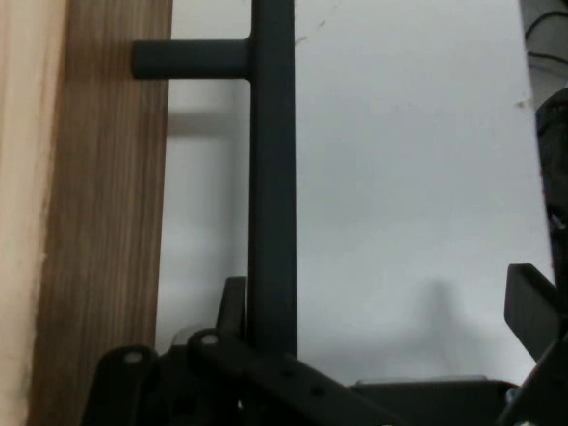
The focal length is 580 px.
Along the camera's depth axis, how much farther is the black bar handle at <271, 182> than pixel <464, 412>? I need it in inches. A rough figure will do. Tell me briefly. The black bar handle at <271, 182> sits 2 inches further back.
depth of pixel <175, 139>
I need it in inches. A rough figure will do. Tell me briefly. It's 10 inches away.
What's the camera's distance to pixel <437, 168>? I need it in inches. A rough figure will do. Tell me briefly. Estimated at 10 inches.
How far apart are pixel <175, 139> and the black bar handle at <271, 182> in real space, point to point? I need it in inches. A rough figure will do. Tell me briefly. roughly 4 inches
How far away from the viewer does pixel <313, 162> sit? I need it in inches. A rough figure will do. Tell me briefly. It's about 10 inches away.
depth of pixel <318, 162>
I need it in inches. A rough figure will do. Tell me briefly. Close to 10 inches.
